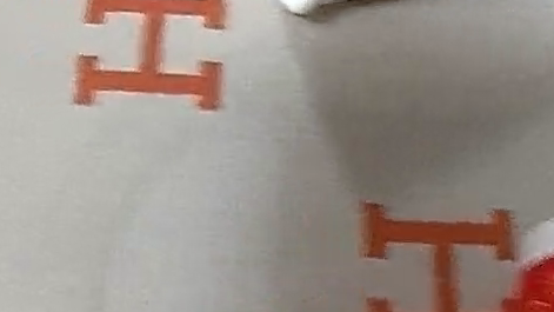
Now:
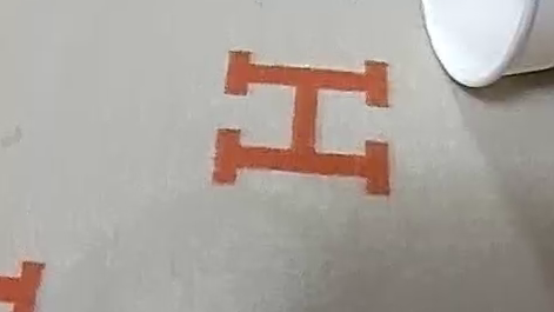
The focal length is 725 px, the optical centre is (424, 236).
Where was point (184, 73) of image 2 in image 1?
[51, 5]
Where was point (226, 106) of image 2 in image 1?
[85, 34]
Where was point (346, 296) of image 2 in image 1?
[181, 199]
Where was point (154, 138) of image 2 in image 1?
[27, 67]
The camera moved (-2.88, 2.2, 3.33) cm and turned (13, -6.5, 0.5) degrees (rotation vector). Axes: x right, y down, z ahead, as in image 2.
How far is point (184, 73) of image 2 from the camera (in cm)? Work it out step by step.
Same point in image 1: (51, 5)
Lens distortion: too large to triangulate
Depth by eye ≈ 19.7 cm
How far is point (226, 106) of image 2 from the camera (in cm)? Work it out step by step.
Same point in image 1: (85, 34)
Lens distortion: too large to triangulate
Depth by eye ≈ 19.3 cm
